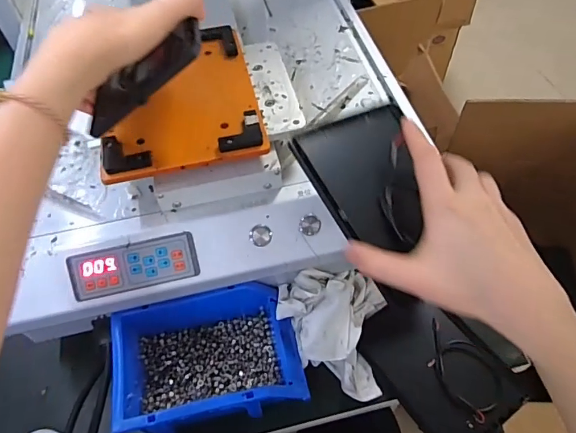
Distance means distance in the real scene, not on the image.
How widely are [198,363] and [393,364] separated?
0.214 metres

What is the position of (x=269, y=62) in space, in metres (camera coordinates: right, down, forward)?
(-0.021, -0.171, 0.502)

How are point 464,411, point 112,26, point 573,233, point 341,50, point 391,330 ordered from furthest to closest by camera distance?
point 573,233 → point 341,50 → point 391,330 → point 464,411 → point 112,26

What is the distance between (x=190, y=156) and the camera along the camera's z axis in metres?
0.410

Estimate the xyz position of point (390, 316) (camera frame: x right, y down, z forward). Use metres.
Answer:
(0.120, 0.117, 0.521)

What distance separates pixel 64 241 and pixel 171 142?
0.138 meters

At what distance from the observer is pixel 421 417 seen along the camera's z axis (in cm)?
45.4

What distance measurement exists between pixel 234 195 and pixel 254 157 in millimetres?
45

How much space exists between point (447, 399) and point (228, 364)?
0.234 meters

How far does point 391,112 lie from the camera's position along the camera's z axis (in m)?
0.398

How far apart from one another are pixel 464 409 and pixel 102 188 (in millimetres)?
433

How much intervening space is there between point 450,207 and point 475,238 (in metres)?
0.027

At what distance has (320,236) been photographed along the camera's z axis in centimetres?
44.2

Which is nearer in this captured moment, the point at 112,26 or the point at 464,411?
the point at 112,26

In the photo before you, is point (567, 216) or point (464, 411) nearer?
point (464, 411)

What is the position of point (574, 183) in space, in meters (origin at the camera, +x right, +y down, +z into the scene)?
(0.626, -0.072, 0.975)

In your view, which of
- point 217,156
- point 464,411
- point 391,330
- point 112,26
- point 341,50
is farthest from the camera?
point 341,50

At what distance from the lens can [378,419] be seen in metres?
0.717

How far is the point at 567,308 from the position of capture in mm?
291

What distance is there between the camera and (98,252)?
419 millimetres

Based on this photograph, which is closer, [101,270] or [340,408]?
[101,270]

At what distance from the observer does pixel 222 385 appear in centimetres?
47.0

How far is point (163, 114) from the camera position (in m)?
0.444
